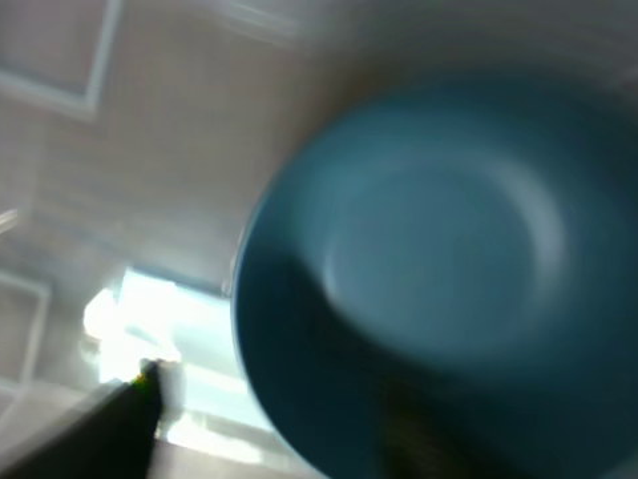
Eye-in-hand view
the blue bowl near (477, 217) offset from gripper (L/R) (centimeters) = 10 right
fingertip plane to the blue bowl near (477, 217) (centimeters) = 12
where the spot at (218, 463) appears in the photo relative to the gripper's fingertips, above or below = below
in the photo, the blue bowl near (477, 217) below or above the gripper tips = above
